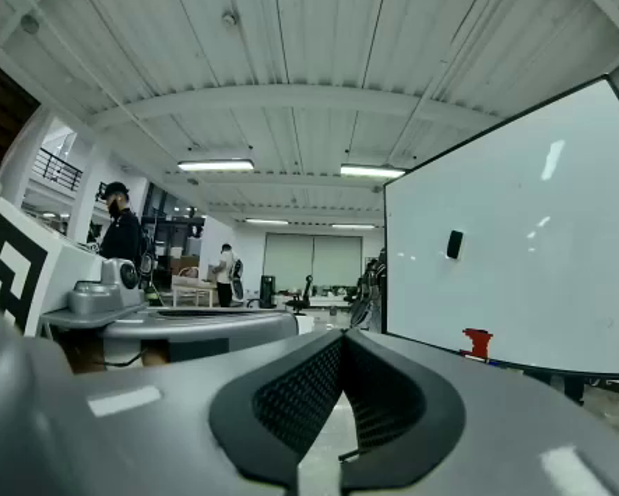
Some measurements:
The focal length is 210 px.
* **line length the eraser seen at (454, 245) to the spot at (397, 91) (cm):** 163.0
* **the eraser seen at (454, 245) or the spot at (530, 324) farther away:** eraser seen at (454, 245)
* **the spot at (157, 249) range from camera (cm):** 464.0
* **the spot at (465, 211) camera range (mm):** 635
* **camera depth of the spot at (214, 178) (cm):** 347.6
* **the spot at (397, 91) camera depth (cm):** 148.1
